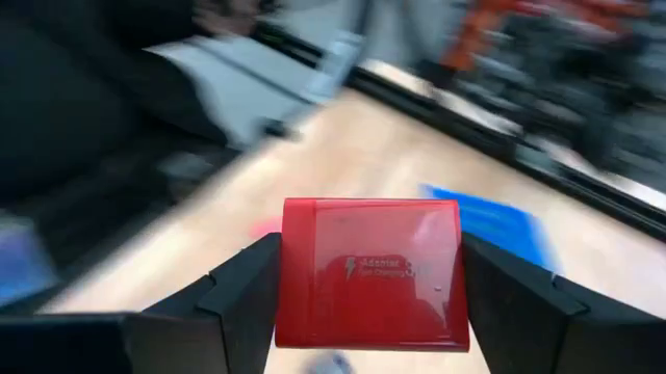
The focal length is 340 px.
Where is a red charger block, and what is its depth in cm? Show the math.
Position in the image: (366, 272)
Edge pixels: (372, 349), (374, 198)
Span in pixels = √((374 − 372)² + (349 − 198)²) = 151 px
True span ≈ 4.2 cm
Distance = focal length × true span ÷ span in pixels = 340 × 4.2 ÷ 151 = 9.5 cm
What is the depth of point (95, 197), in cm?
50.3
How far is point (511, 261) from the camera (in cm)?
8.2
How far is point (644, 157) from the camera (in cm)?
43.8
